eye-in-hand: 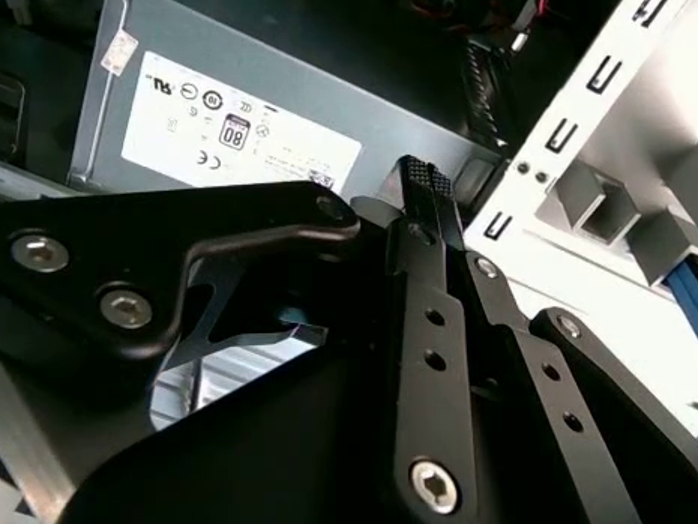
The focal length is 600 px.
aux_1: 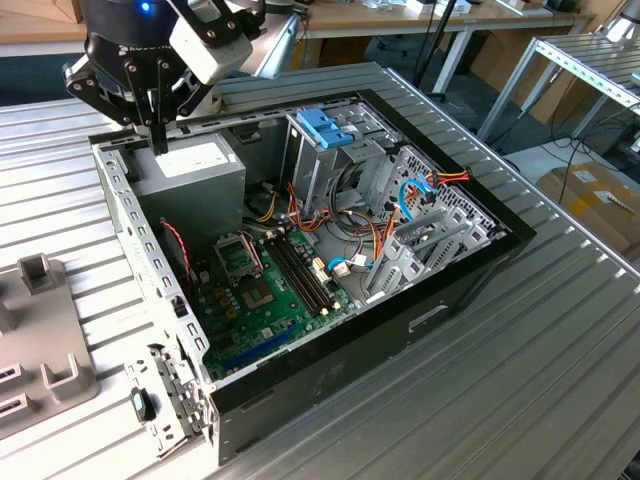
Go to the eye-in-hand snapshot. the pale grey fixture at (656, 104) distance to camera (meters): 0.34
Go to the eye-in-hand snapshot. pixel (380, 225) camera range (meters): 0.13
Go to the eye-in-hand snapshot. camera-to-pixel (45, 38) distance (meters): 0.34
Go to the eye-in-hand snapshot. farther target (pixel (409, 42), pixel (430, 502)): pixel (409, 42)
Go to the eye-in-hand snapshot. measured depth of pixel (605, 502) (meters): 0.07
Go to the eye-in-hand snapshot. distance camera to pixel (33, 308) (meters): 0.07
